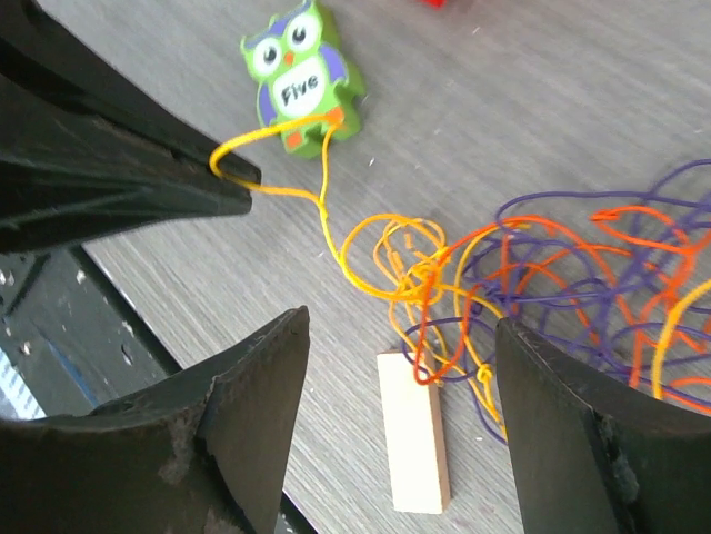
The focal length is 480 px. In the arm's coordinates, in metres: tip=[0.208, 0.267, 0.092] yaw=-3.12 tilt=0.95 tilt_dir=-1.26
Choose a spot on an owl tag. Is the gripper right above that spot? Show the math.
Owl tag: pixel (310, 82)
Going straight down, the gripper lands at: (466, 308)
Error right in the picture ≈ -0.075 m
Error up in the picture ≈ 0.109 m
Picture right, in the arm's axes = (cos(yaw), sin(yaw)) = (cos(-3.12), sin(-3.12)) = (-1.000, -0.022)
Picture up, in the arm's axes = (-sin(yaw), cos(yaw)) = (0.022, -1.000)
Move = error right × picture right + error up × picture up = -0.075 × (-1.000, -0.022) + 0.109 × (0.022, -1.000) = (0.077, -0.107) m
Goal = tip + move = (0.208, 0.267) + (0.077, -0.107) = (0.285, 0.160) m
Length of the move = √(0.077² + (-0.107)²) = 0.132 m
Lined up (within 0.02 m)? 0.132 ≥ 0.02, so no
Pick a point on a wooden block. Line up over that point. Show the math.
Wooden block: pixel (411, 399)
Going straight down, the gripper lands at: (466, 308)
Error right in the picture ≈ -0.024 m
Error up in the picture ≈ -0.043 m
Picture right, in the arm's axes = (cos(yaw), sin(yaw)) = (cos(-3.12), sin(-3.12)) = (-1.000, -0.022)
Picture up, in the arm's axes = (-sin(yaw), cos(yaw)) = (0.022, -1.000)
Move = error right × picture right + error up × picture up = -0.024 × (-1.000, -0.022) + (-0.043) × (0.022, -1.000) = (0.023, 0.044) m
Goal = tip + move = (0.208, 0.267) + (0.023, 0.044) = (0.231, 0.311) m
Length of the move = √(0.023² + 0.044²) = 0.050 m
Lined up before the move (within 0.02 m)? 0.050 ≥ 0.02, so no
